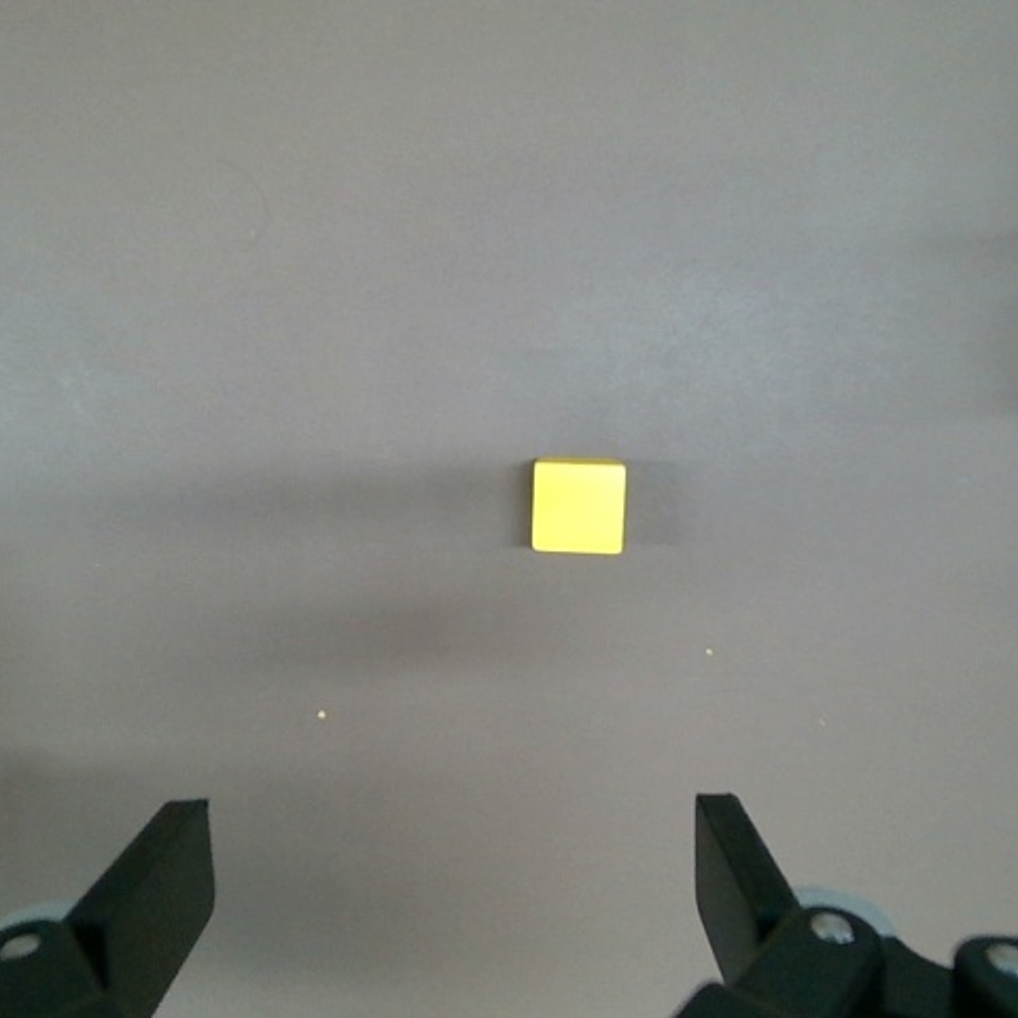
<question>Measure the width of the yellow block from the image. (Unit: centimetres) Tell me briefly.</question>
<answer>About 5.2 cm, judging by the image.</answer>
<question>Estimate depth: the yellow block. (Unit: centimetres) Tell me briefly.</question>
<answer>I'd estimate 45.3 cm.</answer>
